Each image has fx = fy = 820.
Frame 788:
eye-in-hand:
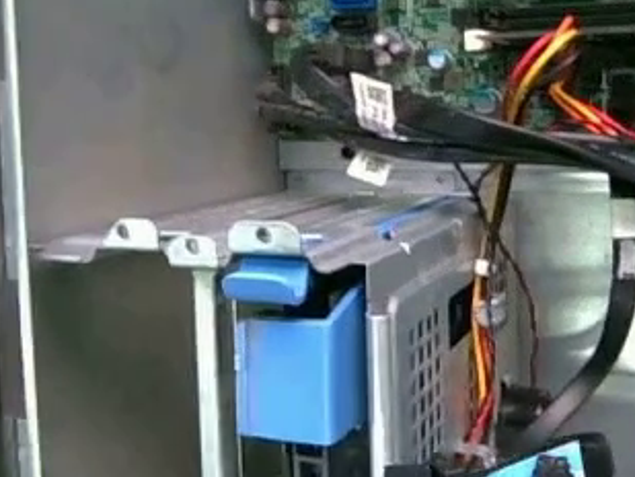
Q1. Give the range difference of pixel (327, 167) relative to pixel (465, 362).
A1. 8.8 cm

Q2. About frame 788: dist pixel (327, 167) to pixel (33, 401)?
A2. 16.3 cm

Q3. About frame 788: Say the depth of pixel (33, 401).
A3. 19.7 cm

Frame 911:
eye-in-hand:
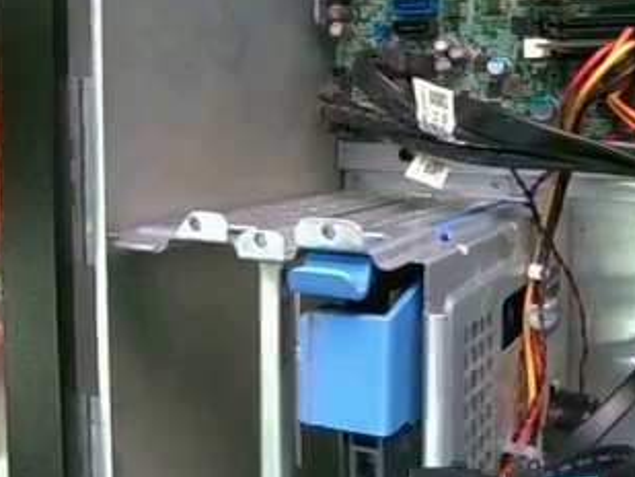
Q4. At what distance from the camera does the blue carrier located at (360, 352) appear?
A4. 18.1 cm

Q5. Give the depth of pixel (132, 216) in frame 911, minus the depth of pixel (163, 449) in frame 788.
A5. -3.6 cm

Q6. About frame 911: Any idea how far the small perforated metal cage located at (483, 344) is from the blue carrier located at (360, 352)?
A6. 4.9 cm

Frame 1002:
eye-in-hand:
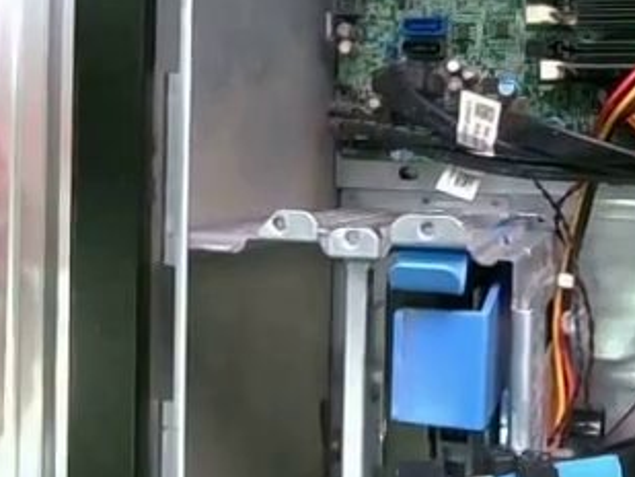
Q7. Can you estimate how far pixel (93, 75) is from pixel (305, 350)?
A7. 16.4 cm

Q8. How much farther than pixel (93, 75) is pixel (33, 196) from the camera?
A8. 22.4 cm

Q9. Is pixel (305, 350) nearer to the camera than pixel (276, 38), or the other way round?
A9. pixel (276, 38)

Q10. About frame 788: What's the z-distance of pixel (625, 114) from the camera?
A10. 22.9 cm

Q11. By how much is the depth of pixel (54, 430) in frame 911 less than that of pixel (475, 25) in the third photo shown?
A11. 10.3 cm

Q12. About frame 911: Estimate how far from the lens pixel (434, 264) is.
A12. 18.7 cm

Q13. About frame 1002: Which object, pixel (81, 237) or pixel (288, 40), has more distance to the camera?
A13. pixel (288, 40)

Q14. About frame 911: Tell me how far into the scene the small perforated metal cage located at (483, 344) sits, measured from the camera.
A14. 21.6 cm

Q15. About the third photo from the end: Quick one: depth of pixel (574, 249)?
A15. 29.8 cm

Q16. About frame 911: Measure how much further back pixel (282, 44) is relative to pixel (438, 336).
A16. 11.5 cm

